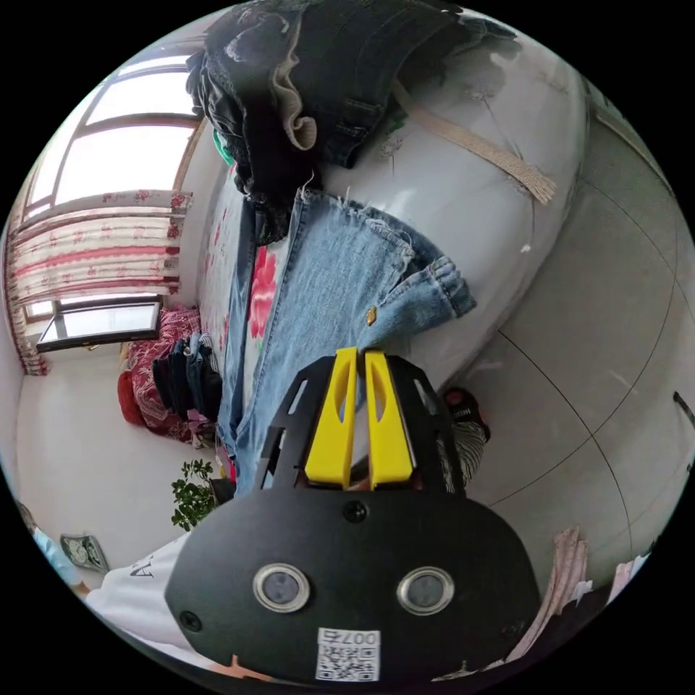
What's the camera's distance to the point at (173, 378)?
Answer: 74.7 cm.
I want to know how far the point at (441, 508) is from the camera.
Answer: 4.3 cm.
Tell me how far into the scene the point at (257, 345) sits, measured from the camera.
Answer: 42.1 cm.
